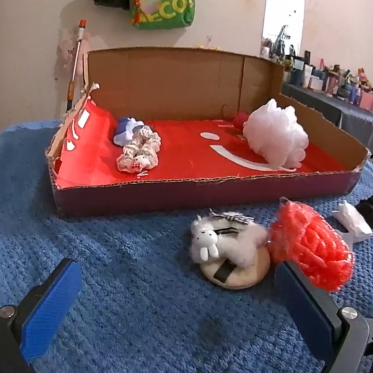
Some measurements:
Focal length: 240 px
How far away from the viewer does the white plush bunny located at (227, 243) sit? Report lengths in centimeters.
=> Roughly 16.3 centimeters.
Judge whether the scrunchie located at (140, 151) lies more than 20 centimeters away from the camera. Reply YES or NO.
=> YES
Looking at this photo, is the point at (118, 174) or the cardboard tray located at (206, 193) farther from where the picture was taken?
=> the point at (118, 174)
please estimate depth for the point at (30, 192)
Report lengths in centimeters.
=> 21.8 centimeters from the camera.
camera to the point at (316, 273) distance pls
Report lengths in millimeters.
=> The camera is 131 millimeters from the point at (316, 273).
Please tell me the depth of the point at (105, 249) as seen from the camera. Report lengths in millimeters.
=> Maybe 171 millimeters.
